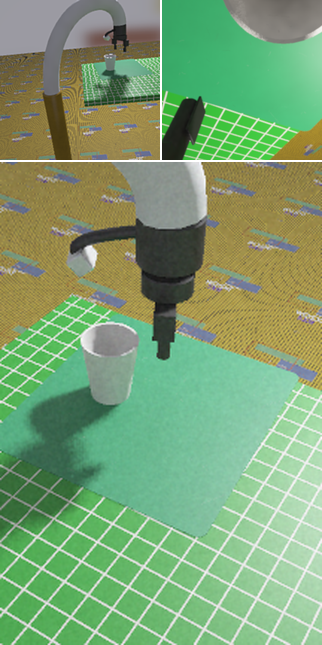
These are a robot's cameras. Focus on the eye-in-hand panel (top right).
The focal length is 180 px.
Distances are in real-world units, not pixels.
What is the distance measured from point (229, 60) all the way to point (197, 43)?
0.135 feet

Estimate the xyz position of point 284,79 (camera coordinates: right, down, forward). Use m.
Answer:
(0.057, -0.001, 0.235)

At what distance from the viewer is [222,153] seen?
371 mm

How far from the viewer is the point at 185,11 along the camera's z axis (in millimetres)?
195

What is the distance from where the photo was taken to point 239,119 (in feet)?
0.98

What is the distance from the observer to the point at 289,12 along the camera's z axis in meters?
0.13

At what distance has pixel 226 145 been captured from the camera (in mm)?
351

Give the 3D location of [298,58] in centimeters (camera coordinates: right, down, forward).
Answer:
(6.9, -2.6, 21.3)

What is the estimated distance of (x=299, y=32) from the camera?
4.36 inches

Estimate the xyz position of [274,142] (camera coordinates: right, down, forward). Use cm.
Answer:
(6.0, 11.5, 33.1)

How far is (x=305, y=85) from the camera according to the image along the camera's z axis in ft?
0.78

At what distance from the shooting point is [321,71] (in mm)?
220

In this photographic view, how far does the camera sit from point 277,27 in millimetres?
119
